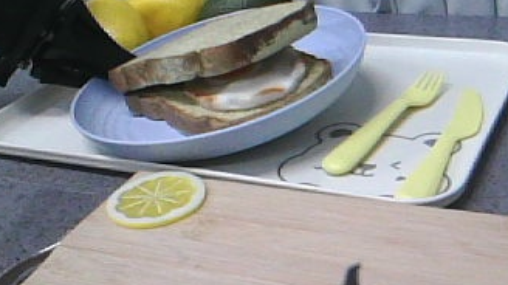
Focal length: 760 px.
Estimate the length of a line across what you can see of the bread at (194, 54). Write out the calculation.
Real span ≈ 16.0 cm
Edge pixels: (112, 82), (314, 14)
Span in the image = √((314 - 112)² + (82 - 14)²) = 213 px
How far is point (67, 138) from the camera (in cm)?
56.8
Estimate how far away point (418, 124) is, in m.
0.542
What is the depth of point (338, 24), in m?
0.598
